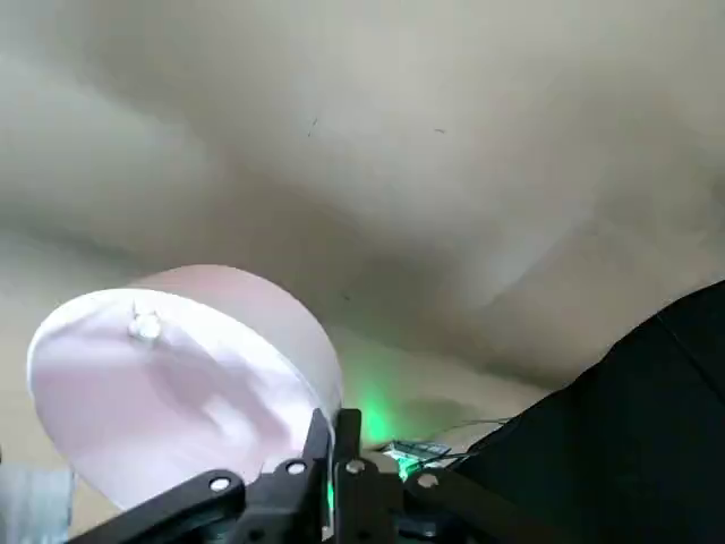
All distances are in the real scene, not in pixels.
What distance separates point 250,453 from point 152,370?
59mm

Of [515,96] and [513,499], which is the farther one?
[513,499]

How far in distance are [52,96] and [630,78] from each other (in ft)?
1.461

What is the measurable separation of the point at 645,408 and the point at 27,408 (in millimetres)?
838

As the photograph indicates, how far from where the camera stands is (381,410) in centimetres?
69.6

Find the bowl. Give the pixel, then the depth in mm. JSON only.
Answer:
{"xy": [171, 384], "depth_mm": 198}

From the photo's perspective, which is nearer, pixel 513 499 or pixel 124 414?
pixel 124 414

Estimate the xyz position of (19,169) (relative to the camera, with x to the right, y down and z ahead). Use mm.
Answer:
(-254, -77, 321)

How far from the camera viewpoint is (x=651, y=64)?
0.365m

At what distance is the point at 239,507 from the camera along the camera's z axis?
3.37 inches

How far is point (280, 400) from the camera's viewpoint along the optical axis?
196mm

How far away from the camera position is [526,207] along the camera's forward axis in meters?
0.452

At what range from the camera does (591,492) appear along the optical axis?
0.672 metres

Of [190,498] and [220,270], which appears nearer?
[190,498]

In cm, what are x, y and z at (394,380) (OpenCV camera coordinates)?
(4.5, 15.5, 64.0)

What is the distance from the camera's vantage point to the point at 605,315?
2.087 feet

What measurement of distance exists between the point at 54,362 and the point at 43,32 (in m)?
0.230

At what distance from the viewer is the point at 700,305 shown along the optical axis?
2.138ft
